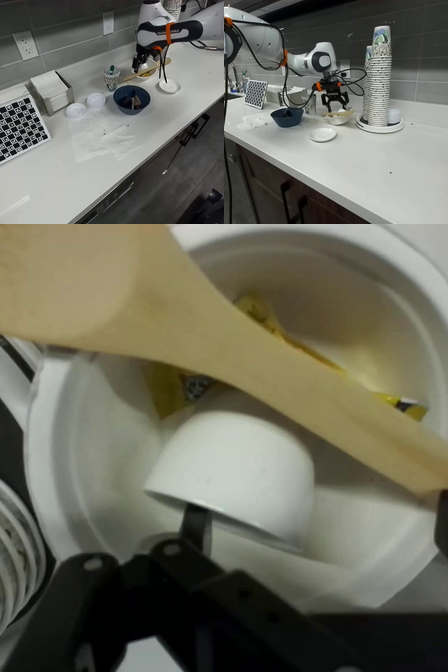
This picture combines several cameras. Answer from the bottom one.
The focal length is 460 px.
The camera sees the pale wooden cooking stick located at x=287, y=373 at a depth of 0.128 m.
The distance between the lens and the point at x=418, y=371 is 0.150 m.
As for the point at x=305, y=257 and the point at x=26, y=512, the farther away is the point at x=26, y=512.
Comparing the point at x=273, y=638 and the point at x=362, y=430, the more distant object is the point at x=362, y=430.
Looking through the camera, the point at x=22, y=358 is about 0.166 m away.
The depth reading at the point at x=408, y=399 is 0.157 m.
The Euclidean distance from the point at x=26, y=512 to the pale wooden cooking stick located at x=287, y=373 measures 0.146 m.
